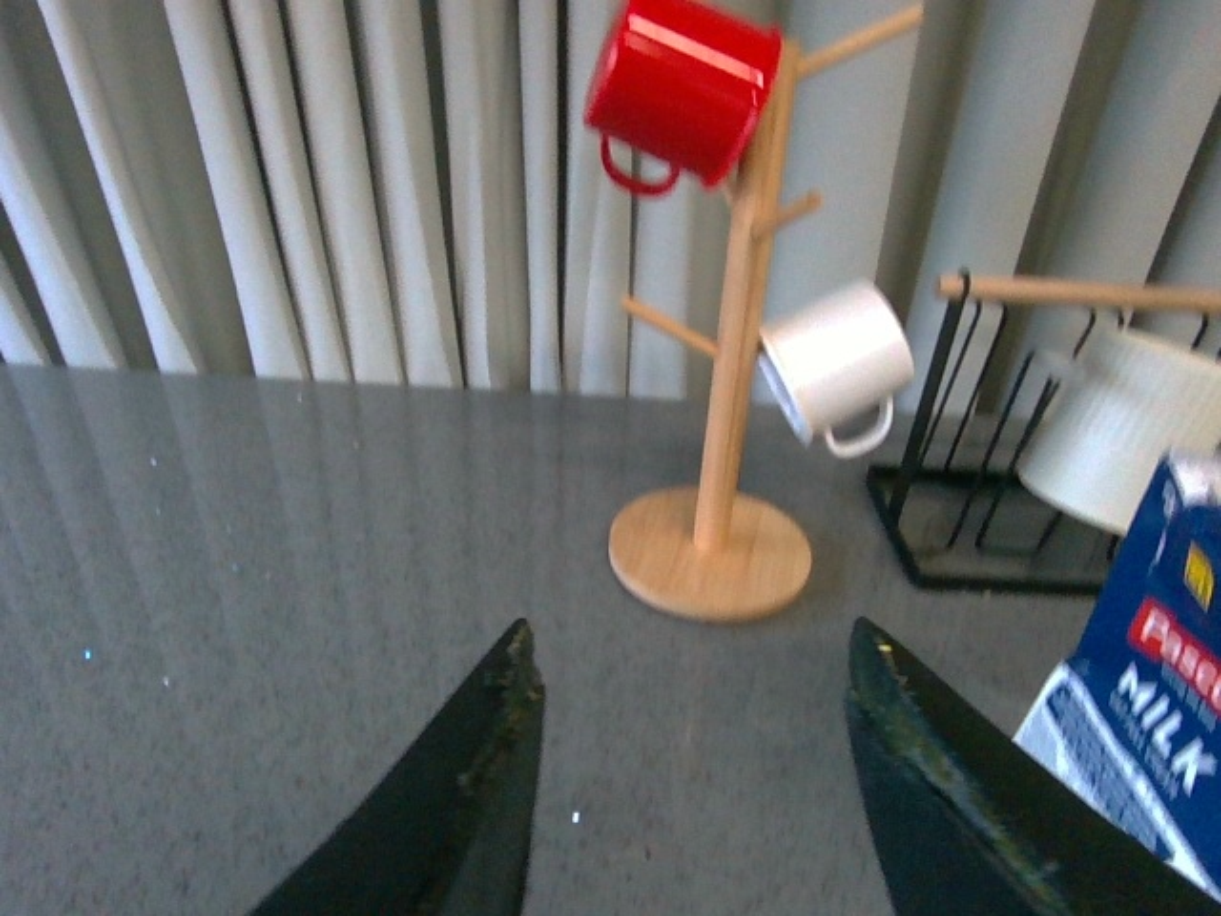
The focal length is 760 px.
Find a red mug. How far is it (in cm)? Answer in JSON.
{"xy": [685, 90], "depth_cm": 31.3}
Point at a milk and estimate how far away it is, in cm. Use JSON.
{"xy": [1149, 716], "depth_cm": 21.9}
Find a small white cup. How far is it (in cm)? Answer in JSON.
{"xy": [834, 365], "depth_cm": 39.1}
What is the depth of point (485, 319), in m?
0.64
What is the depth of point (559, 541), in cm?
49.7
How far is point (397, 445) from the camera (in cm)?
59.3
